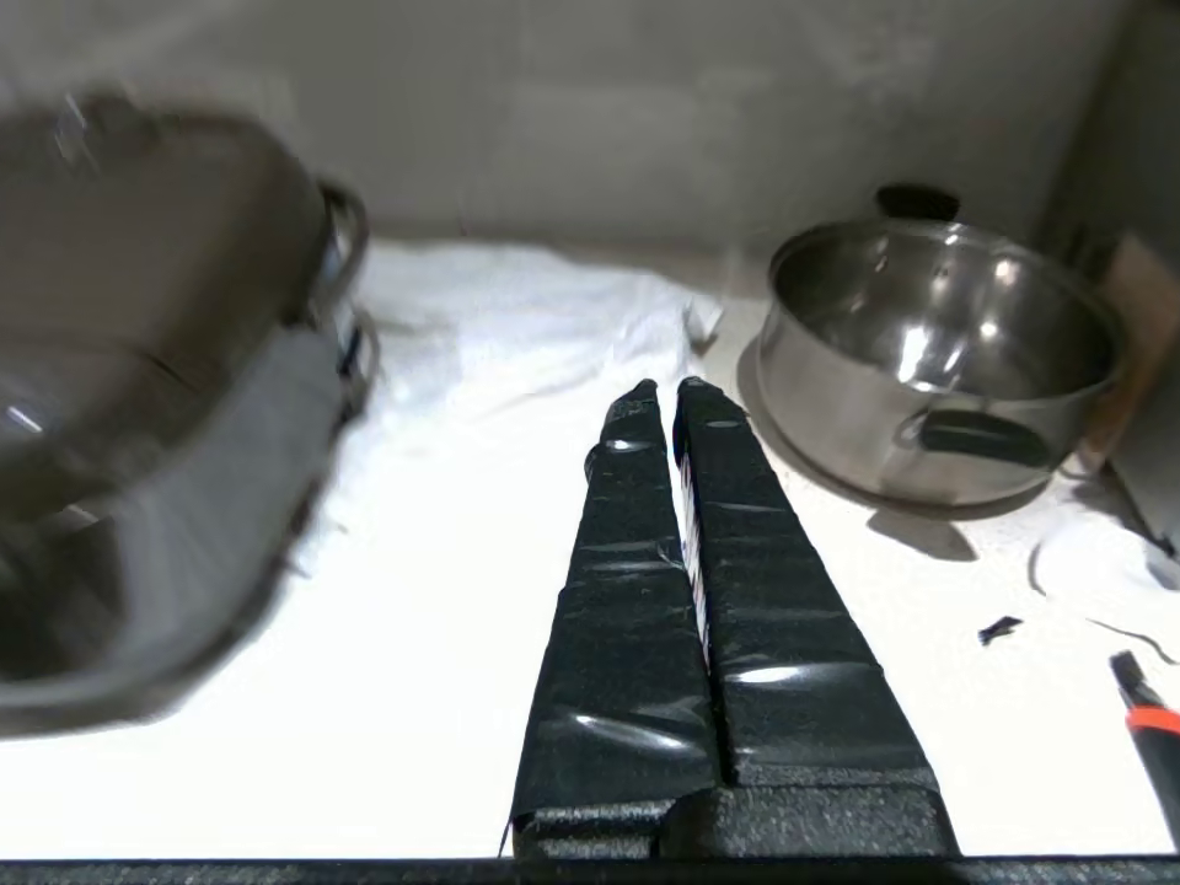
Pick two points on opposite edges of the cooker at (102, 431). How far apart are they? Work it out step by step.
Actual span ≈ 35.6 cm
Edge pixels: (102, 91), (102, 722)
Span in pixels = 722 - 91 = 631 px
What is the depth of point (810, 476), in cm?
55.7
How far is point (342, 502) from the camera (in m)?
0.502
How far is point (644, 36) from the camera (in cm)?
64.9
